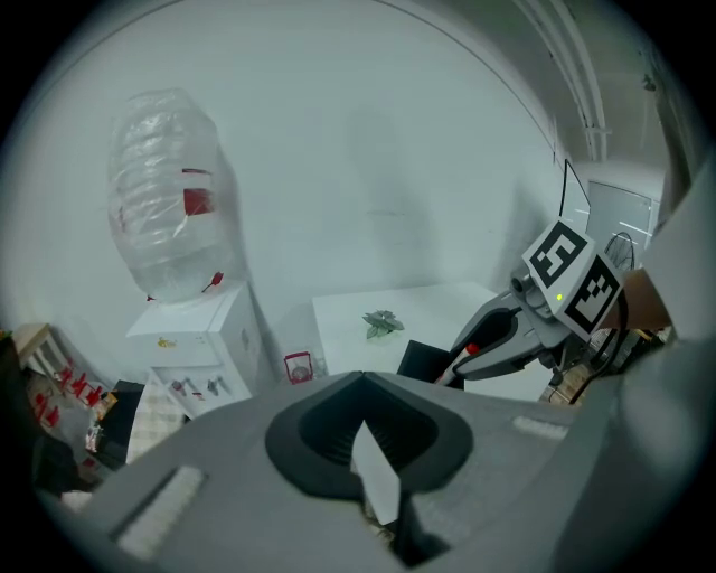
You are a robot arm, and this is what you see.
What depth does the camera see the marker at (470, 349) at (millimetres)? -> 175
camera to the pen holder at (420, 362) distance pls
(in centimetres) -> 24.1
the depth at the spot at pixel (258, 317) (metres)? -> 0.593
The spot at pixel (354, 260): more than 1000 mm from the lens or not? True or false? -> false
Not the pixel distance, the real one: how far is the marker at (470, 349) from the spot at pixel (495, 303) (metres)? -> 0.072
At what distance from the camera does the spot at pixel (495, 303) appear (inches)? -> 7.4
